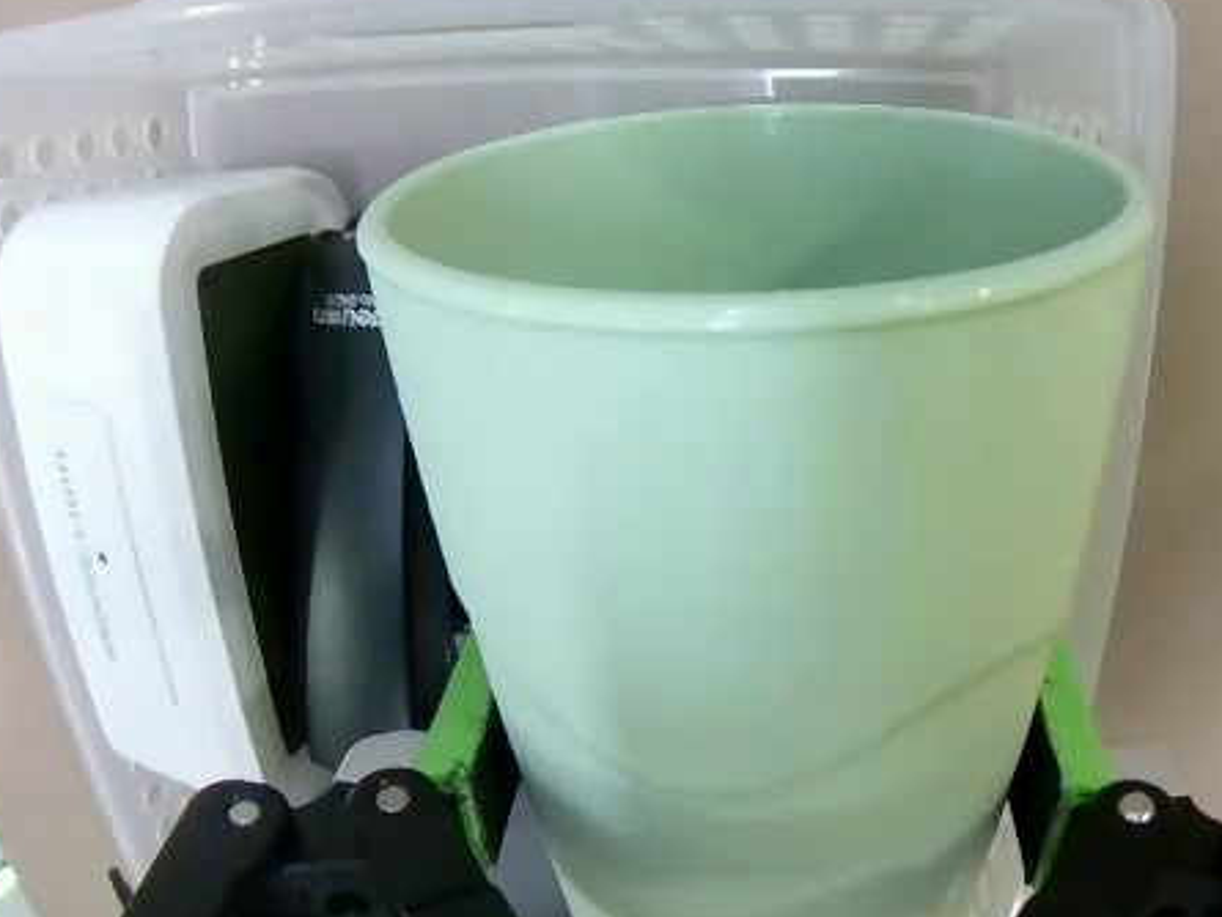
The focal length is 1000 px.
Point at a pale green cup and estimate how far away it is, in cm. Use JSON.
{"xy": [756, 374], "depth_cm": 6.8}
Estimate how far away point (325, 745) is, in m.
0.18
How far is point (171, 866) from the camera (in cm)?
8.1
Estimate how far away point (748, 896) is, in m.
0.10
